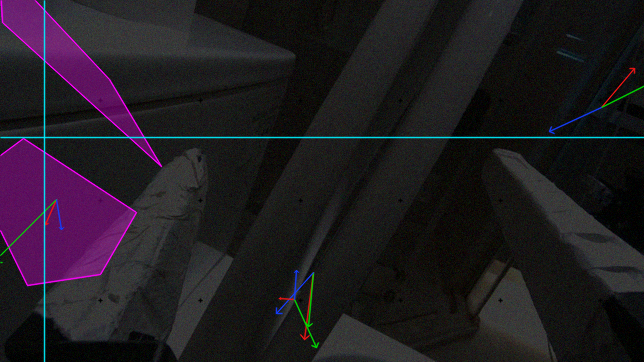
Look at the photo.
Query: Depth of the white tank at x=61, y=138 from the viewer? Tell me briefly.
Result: Roughly 14.6 cm.
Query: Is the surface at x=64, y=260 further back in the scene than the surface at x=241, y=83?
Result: No
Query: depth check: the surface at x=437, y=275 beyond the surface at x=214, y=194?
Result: Yes
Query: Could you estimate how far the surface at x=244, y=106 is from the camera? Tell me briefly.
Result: Roughly 35.3 cm.
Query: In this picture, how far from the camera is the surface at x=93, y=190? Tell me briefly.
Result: About 17.9 cm.
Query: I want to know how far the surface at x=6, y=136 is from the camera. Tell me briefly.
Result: Depth: 12.3 cm.
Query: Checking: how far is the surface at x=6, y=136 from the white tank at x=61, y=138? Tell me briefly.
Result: 2.4 cm or so.
